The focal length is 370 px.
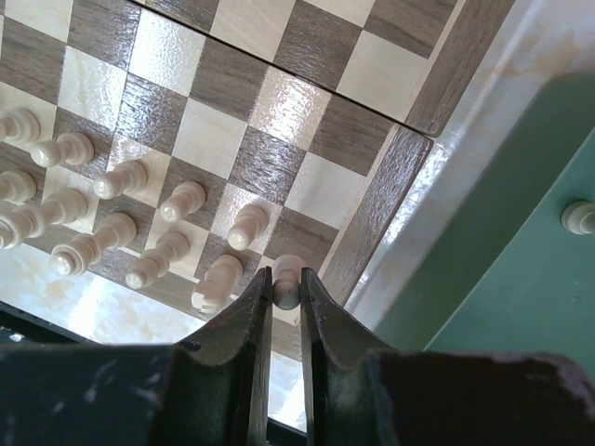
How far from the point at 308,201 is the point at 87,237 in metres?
0.104

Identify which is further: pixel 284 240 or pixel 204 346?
pixel 284 240

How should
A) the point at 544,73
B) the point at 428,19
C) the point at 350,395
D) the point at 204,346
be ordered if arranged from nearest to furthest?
1. the point at 350,395
2. the point at 204,346
3. the point at 428,19
4. the point at 544,73

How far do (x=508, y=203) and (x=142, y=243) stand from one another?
7.19 inches

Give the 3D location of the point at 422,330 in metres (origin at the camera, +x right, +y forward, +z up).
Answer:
(0.060, 0.173, -0.050)

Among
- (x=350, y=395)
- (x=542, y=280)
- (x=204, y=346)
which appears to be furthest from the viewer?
(x=542, y=280)

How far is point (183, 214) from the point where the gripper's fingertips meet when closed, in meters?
0.057

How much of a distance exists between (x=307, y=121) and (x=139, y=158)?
0.284 ft

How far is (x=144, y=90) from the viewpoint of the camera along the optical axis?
17.1cm

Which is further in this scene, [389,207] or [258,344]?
[389,207]

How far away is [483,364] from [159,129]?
17.7cm

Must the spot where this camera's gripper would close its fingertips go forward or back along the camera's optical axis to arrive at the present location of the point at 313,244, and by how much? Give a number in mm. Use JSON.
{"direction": "forward", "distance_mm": 40}

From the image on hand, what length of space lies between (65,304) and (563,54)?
1.075 feet

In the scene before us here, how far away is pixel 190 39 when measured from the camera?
0.162 m

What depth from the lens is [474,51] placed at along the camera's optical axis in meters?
0.152

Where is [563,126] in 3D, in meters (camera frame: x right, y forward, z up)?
(0.106, 0.143, 0.040)

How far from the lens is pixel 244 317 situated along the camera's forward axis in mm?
92

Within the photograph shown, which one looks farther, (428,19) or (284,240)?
(284,240)

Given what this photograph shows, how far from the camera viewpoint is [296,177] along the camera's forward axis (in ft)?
0.583

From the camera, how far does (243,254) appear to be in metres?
0.195

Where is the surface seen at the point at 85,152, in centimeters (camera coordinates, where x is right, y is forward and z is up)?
(-10.5, 17.9, 3.6)

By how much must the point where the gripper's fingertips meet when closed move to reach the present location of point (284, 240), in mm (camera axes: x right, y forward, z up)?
(-3, 41, 13)

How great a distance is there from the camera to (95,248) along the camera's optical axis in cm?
16.6

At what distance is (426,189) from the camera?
0.651ft

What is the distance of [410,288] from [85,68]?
0.203 metres

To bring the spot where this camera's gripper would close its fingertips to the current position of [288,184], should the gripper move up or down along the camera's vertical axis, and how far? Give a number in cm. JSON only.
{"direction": "up", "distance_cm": 4.1}

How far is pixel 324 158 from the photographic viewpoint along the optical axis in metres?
0.173
